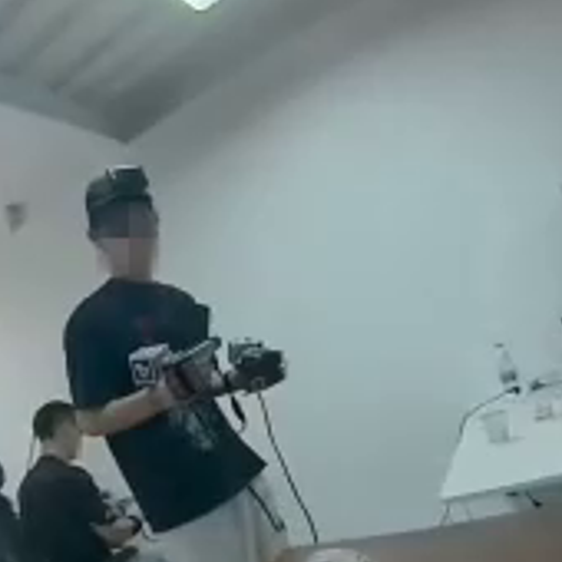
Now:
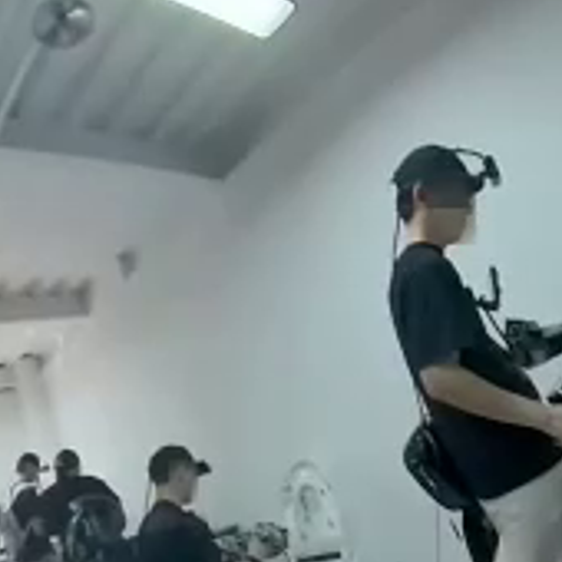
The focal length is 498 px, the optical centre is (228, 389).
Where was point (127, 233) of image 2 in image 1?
[20, 184]
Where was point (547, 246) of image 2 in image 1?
[430, 247]
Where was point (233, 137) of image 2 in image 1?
[145, 100]
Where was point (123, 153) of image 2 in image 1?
[32, 101]
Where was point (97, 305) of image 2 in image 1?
out of view
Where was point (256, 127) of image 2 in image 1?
[170, 94]
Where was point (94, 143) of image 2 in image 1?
[4, 86]
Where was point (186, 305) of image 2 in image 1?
[75, 266]
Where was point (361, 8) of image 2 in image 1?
out of view
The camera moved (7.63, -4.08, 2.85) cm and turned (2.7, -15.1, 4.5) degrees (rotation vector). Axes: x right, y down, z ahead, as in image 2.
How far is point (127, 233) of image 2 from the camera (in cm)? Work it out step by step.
In image 1: (20, 184)
Lens distortion: too large to triangulate
Depth by eye ≈ 347.5 cm
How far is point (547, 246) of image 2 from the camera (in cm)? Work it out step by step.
In image 1: (430, 247)
Lens distortion: too large to triangulate
Depth by eye ≈ 168.9 cm
